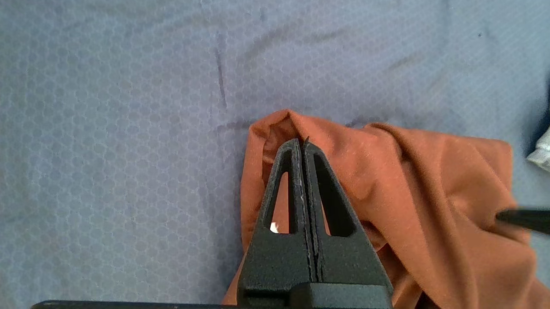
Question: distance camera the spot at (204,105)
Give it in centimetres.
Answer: 21.3 cm

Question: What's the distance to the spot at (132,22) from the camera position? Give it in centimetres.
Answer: 19.9 cm

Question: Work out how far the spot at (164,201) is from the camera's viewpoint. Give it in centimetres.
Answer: 19.9 cm

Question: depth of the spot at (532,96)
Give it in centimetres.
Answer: 29.9 cm

